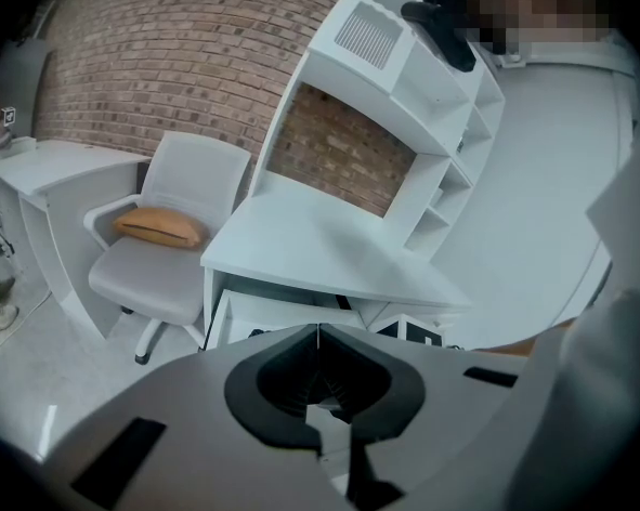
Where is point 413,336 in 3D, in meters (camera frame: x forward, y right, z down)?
(0.136, 0.088, 0.077)

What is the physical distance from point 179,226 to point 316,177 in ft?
2.15

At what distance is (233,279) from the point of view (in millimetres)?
426

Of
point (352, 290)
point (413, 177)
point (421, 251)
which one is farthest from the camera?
point (421, 251)

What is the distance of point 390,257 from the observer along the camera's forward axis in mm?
577

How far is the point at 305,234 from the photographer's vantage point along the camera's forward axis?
416mm

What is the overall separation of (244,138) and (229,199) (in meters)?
0.30

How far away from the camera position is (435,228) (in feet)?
2.72

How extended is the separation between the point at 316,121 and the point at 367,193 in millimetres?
468

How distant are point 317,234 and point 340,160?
0.53 metres

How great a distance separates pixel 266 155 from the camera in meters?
0.50

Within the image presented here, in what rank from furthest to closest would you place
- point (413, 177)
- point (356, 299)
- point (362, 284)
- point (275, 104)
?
point (413, 177), point (275, 104), point (356, 299), point (362, 284)

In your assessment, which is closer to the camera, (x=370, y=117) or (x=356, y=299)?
(x=356, y=299)

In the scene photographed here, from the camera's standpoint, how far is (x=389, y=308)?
364 millimetres

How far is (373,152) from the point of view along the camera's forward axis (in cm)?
75.9

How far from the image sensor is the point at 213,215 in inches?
25.02

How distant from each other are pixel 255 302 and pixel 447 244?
114.1 cm

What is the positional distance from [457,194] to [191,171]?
1.34 m

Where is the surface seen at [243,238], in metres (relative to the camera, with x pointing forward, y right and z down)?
(0.282, -0.140, -0.030)

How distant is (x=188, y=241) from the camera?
52.0cm

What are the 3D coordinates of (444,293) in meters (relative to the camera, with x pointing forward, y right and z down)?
(0.515, 0.455, 0.145)

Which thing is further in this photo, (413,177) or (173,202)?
(413,177)

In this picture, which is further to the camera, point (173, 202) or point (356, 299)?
point (173, 202)
